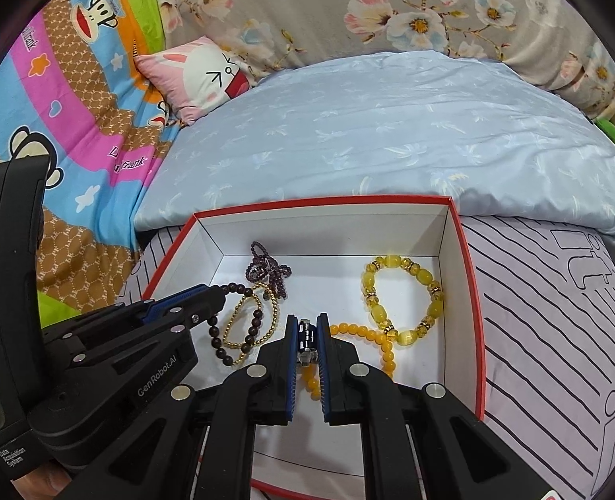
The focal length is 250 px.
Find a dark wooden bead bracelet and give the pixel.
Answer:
(235, 325)

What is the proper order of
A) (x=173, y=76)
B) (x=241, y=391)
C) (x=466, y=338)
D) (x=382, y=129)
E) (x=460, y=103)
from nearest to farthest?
1. (x=241, y=391)
2. (x=466, y=338)
3. (x=382, y=129)
4. (x=460, y=103)
5. (x=173, y=76)

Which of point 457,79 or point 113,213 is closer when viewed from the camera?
point 113,213

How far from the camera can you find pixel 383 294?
186 mm

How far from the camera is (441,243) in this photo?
18.1 cm

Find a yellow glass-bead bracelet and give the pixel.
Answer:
(402,297)

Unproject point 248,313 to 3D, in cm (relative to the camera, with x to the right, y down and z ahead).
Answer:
(-5.2, 5.5, 20.7)

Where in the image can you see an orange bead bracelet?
(370,337)

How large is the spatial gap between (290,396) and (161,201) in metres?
0.37

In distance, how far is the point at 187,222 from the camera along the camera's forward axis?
21.7 cm

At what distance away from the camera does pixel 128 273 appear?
1.064ft

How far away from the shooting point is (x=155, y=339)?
81mm

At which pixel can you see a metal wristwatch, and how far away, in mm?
(306, 333), 111 mm

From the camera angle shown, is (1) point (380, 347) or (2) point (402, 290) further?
(2) point (402, 290)

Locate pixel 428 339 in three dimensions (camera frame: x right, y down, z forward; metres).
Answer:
(0.086, 0.063, 0.153)

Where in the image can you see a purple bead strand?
[266,269]

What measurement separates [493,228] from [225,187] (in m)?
0.31

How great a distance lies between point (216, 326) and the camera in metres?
0.20

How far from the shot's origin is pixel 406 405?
0.06 meters

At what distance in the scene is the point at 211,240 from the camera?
9.76 inches

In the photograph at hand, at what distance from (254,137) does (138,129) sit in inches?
16.60

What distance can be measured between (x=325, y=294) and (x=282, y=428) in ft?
0.37
